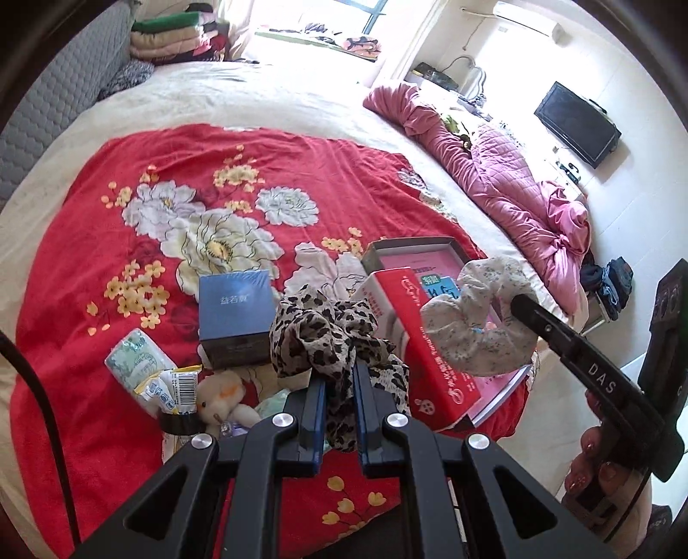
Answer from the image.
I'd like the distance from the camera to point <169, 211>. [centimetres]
33.3 centimetres or so.
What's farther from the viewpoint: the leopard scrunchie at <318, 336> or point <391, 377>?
Probably point <391, 377>.
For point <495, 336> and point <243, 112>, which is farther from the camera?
Probably point <243, 112>.
